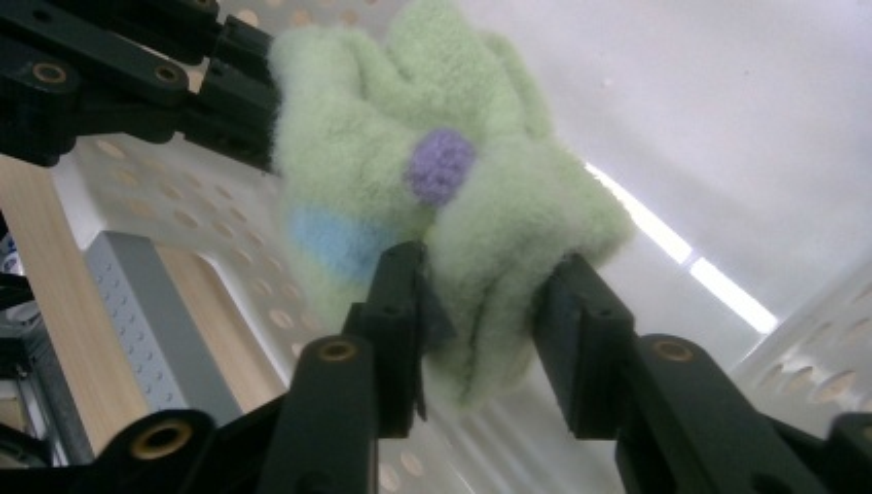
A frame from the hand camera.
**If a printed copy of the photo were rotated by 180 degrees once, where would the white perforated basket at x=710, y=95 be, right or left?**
Left.

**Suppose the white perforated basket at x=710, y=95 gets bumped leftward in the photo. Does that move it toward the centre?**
Yes.

